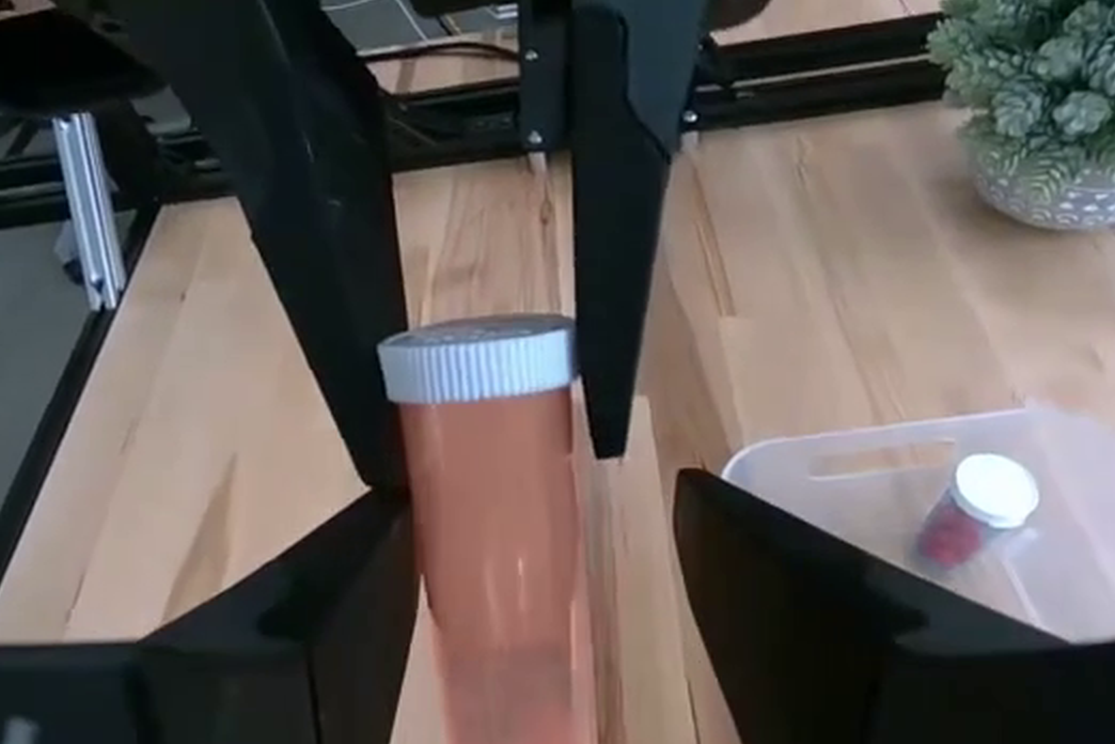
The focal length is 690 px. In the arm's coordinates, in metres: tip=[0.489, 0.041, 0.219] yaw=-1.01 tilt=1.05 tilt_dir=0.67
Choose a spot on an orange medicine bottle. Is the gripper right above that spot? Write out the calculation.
Orange medicine bottle: pixel (481, 375)
Going straight down, the gripper lands at: (559, 495)
Offset right in the picture ≈ -0.006 m
Offset up in the picture ≈ -0.002 m
Picture right, in the arm's axes = (cos(yaw), sin(yaw)) = (cos(-1.01), sin(-1.01)) = (0.532, -0.847)
Picture up, in the arm's axes = (-sin(yaw), cos(yaw)) = (0.847, 0.532)
Move = offset right × picture right + offset up × picture up = -0.006 × (0.532, -0.847) + (-0.002) × (0.847, 0.532) = (-0.005, 0.004) m
Target = tip + move = (0.489, 0.041) + (-0.005, 0.004) = (0.484, 0.045) m
Length of the move = √((-0.005)² + 0.004²) = 0.006 m
Lined up (within 0.02 m)? 0.006 < 0.02, so yes
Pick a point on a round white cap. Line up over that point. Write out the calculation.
Round white cap: pixel (994, 482)
Going straight down, the gripper lands at: (559, 495)
Offset right in the picture ≈ 0.149 m
Offset up in the picture ≈ 0.076 m
Picture right, in the arm's axes = (cos(yaw), sin(yaw)) = (cos(-1.01), sin(-1.01)) = (0.532, -0.847)
Picture up, in the arm's axes = (-sin(yaw), cos(yaw)) = (0.847, 0.532)
Move = offset right × picture right + offset up × picture up = 0.149 × (0.532, -0.847) + 0.076 × (0.847, 0.532) = (0.144, -0.086) m
Target = tip + move = (0.489, 0.041) + (0.144, -0.086) = (0.633, -0.045) m
Length of the move = √(0.144² + (-0.086)²) = 0.168 m
Lined up before the move (within 0.02 m)? 0.168 ≥ 0.02, so no
